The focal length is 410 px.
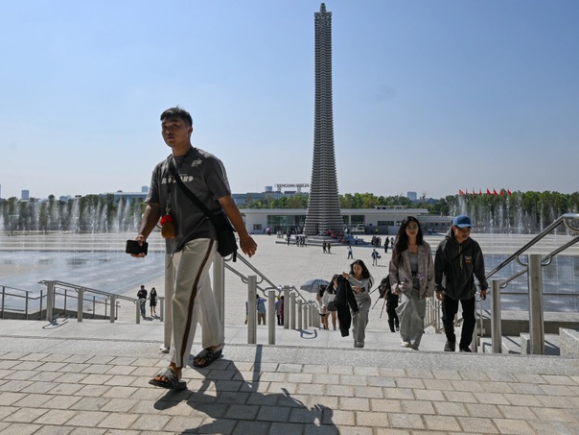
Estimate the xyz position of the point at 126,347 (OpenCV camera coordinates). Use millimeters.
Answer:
(-1469, 1163, 3697)

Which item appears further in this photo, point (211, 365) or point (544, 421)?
point (211, 365)

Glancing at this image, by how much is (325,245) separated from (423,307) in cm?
3400

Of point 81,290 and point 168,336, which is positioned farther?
point 81,290

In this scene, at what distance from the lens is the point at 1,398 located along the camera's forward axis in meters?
2.66

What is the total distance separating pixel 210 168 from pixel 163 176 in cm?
45

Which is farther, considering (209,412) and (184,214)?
(184,214)

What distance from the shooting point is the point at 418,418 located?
2.36m

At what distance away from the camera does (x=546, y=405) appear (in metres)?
2.51

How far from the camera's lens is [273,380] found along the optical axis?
2.94m

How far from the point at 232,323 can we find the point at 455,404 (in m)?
8.79

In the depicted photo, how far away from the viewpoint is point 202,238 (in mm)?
3047

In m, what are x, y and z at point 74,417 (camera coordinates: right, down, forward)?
(-1.26, 1.17, 2.41)

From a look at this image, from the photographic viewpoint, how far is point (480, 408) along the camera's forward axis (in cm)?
247

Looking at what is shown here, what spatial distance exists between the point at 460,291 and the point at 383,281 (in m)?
1.85

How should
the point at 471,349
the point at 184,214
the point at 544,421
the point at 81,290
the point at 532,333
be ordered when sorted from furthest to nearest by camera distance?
1. the point at 81,290
2. the point at 471,349
3. the point at 532,333
4. the point at 184,214
5. the point at 544,421

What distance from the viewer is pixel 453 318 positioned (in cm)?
483

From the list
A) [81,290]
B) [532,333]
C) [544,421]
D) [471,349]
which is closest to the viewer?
[544,421]

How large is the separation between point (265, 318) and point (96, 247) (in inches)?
1358

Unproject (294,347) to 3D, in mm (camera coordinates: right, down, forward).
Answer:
(48, 1167, 3687)

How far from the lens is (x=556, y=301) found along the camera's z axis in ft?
46.6

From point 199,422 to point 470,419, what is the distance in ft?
5.10

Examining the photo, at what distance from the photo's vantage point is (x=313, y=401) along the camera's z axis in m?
2.59
